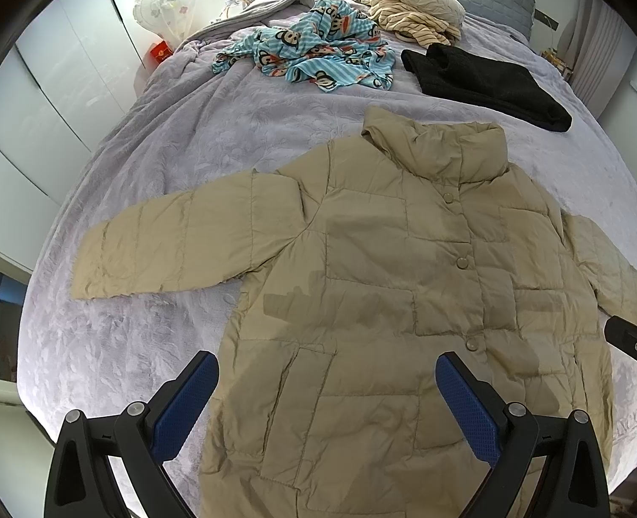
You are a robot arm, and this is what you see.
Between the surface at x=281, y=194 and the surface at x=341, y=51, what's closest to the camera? surface at x=281, y=194
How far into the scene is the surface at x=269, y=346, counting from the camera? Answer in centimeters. 24.7
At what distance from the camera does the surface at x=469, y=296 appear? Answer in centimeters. 26.0
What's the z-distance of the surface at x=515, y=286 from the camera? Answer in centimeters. 27.0
